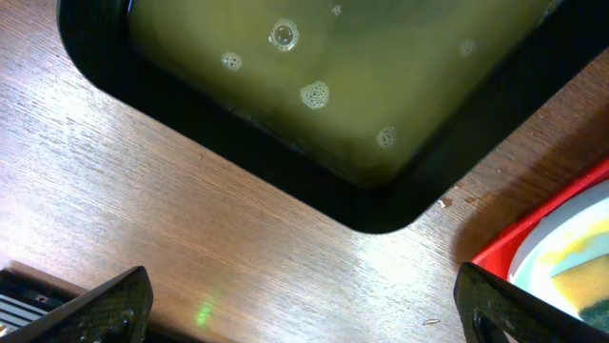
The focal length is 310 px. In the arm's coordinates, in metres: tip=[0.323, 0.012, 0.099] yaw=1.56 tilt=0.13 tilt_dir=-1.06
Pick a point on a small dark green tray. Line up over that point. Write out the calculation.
Small dark green tray: pixel (285, 167)
Spot straight below the gripper: (324, 141)
Gap right in the image ≈ -0.021 m
Gap up in the image ≈ -0.008 m
Image right, in the arm's axes = (cos(yaw), sin(yaw)) = (cos(1.56), sin(1.56)) = (0.011, 1.000)
Image up, in the arm's axes = (-sin(yaw), cos(yaw)) = (-1.000, 0.011)
Move = gap right × image right + gap up × image up = -0.021 × (0.011, 1.000) + (-0.008) × (-1.000, 0.011) = (0.008, -0.021) m
Goal = tip + move = (0.323, 0.012) + (0.008, -0.021) = (0.331, -0.009) m
Length of the move = √(0.008² + (-0.021)²) = 0.022 m
Lined up before moving (within 0.02 m)? 0.022 ≥ 0.02, so no
